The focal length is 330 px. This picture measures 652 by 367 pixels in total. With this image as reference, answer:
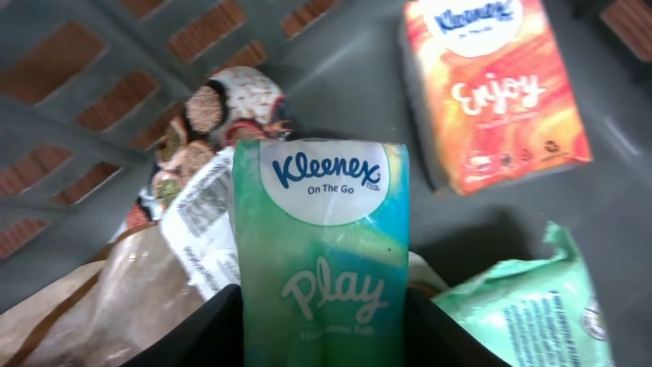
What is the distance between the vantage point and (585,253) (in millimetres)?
135

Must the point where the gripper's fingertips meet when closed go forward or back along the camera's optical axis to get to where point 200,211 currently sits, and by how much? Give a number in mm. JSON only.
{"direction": "forward", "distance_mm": 17}

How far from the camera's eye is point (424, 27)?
12.4 cm

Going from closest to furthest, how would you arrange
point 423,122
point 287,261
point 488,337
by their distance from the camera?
point 287,261 → point 488,337 → point 423,122

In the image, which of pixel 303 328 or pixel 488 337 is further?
pixel 488 337

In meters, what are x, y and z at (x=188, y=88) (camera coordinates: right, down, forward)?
(-0.047, -0.033, 0.113)

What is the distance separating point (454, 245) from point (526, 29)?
0.087 meters

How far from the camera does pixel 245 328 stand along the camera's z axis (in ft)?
0.259

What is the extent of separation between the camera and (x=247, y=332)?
7.9 centimetres

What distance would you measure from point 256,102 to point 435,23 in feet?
0.240

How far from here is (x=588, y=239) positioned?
13.5 cm

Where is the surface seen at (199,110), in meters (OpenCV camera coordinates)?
(-0.045, -0.026, 0.117)

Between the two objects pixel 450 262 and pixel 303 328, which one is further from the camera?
pixel 450 262

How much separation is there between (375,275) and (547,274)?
64mm

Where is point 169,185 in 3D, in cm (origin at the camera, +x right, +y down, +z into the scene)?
(-5.7, 0.0, 11.8)

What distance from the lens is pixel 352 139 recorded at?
0.458ft

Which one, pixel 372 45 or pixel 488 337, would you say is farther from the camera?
pixel 372 45

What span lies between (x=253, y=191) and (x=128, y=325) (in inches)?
3.61

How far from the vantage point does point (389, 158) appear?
8.0cm

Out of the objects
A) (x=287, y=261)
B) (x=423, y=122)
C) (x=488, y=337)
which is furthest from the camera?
(x=423, y=122)

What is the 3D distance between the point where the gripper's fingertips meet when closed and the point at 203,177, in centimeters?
5.8

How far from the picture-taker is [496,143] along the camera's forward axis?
120mm

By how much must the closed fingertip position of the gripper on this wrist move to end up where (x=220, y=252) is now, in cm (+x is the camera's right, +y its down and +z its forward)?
(-3.4, -1.2, 1.3)

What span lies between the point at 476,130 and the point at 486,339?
0.072 meters

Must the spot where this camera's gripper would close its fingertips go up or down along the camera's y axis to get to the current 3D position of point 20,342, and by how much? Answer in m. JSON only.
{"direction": "down", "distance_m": 0.029}

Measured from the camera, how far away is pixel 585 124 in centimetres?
13.7

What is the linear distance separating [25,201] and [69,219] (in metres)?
0.022
